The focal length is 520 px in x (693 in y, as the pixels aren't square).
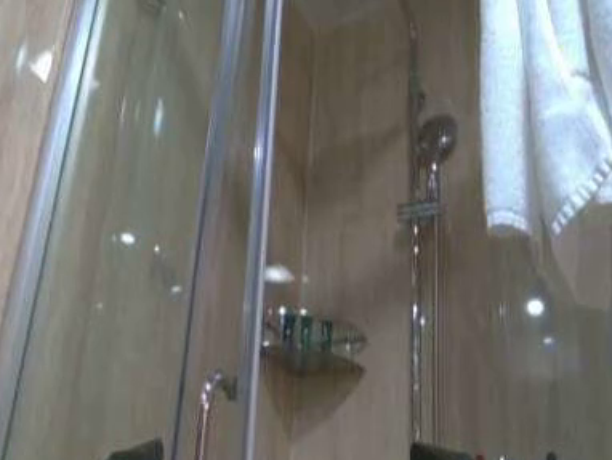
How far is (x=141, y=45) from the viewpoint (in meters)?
1.025

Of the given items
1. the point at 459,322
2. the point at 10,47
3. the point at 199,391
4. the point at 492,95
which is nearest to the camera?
the point at 199,391

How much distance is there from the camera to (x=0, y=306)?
77.2cm

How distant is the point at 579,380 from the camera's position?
1057mm

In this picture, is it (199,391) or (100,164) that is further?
(100,164)

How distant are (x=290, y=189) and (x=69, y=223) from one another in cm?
78.5

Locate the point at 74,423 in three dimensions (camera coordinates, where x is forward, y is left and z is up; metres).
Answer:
(0.701, 0.327, -0.205)

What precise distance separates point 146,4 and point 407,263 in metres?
0.761

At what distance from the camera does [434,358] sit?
4.032 ft

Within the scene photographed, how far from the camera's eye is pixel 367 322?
4.461ft

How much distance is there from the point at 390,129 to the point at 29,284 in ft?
3.331

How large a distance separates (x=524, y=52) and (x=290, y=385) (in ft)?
2.951

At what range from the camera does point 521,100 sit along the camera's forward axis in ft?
2.185

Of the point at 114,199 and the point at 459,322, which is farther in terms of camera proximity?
the point at 459,322

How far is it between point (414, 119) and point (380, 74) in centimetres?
18.5

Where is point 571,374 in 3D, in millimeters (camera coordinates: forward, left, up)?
(1066, -524, -216)

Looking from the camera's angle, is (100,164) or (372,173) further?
(372,173)

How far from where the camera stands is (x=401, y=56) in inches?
61.51

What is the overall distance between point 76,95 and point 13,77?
101 mm

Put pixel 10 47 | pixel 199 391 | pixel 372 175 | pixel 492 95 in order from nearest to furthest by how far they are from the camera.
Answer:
1. pixel 199 391
2. pixel 492 95
3. pixel 10 47
4. pixel 372 175

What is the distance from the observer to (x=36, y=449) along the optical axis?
69.5 cm

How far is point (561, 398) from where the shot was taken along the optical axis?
106.3cm

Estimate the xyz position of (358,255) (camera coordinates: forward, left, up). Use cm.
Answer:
(143.7, -14.0, -5.4)
